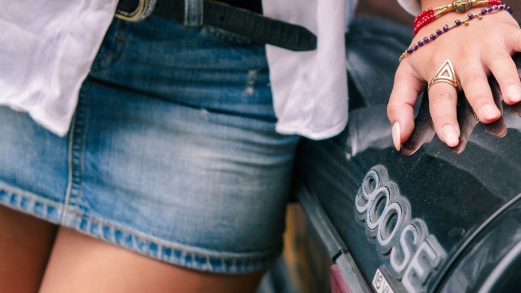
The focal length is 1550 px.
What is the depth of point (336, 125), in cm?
121.5
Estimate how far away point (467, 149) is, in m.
1.040
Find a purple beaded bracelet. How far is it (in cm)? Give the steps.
Location: (453, 26)
Edge pixels: (400, 57), (508, 4)
Size in the image = sqrt((508 - 400)^2 + (57 - 4)^2) = 120 px
True size ≈ 8.7 cm
Depth = focal length * true size / size in the image = 1550 * 8.7 / 120 = 112.4 cm
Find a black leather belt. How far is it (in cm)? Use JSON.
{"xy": [214, 12], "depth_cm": 125.7}
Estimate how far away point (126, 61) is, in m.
1.277
